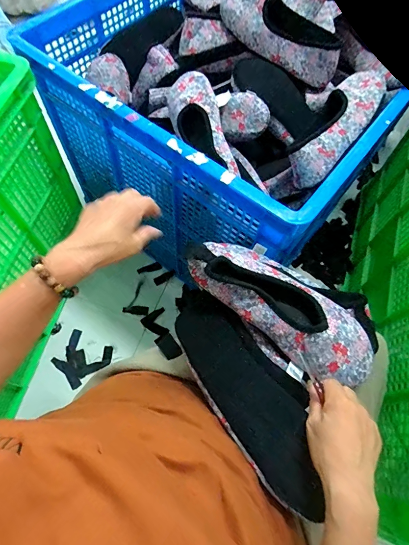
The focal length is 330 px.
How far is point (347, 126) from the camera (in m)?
0.593
